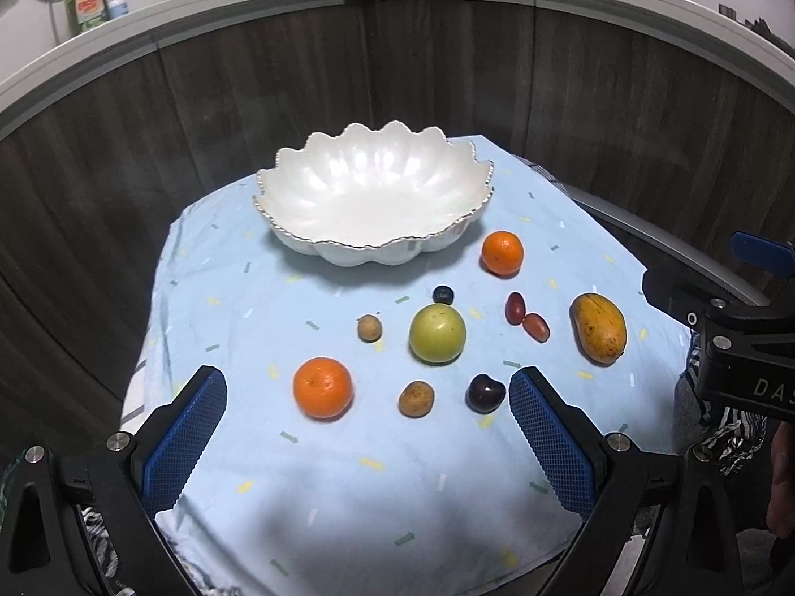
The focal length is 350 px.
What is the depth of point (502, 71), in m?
0.50
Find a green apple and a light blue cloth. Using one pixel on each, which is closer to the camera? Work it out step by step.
Green apple: at (437, 334), depth ≈ 25.9 cm
Light blue cloth: at (315, 480), depth ≈ 21.5 cm
Comparison: 21.5 < 25.9
Closer: light blue cloth
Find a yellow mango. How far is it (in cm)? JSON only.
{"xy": [599, 328], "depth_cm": 24.5}
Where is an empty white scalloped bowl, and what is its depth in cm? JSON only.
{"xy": [371, 203], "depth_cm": 45.0}
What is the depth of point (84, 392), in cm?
49.9
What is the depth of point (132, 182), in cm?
45.1
